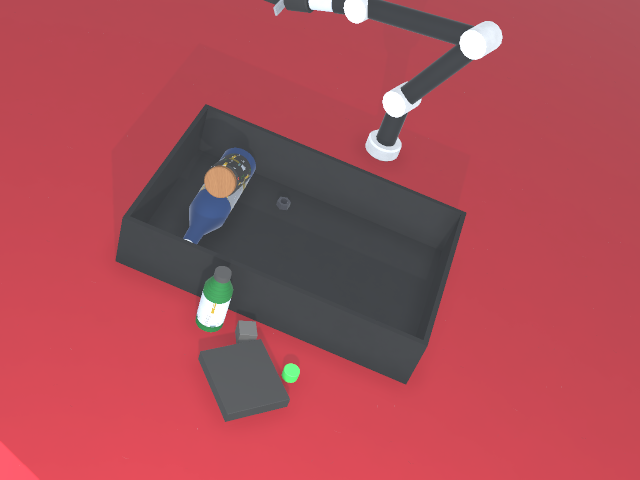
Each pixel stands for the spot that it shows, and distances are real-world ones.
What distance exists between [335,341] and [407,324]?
191 millimetres

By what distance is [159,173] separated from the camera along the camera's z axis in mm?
1816

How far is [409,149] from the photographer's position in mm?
2281

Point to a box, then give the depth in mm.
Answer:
[243,379], 1651 mm

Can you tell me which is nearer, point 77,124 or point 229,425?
point 229,425

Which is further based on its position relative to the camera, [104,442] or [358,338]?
[358,338]

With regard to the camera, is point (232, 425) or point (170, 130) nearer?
point (232, 425)

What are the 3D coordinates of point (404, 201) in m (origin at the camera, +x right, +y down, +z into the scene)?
(0.180, -0.082, 1.997)

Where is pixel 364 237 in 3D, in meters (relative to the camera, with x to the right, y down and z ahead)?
(0.096, -0.005, 2.018)

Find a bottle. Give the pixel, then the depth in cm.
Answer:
(215, 300), 167.2 cm

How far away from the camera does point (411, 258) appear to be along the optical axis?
201.1cm

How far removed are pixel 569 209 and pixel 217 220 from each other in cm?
91.3

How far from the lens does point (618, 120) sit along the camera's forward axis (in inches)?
103.49

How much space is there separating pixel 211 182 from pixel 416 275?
486 mm

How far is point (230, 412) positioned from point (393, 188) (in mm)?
637

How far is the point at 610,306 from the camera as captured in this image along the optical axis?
207.8 centimetres

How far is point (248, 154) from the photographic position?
199.3 centimetres

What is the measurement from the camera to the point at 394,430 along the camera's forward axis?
1.69 meters

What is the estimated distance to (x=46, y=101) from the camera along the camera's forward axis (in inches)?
80.93
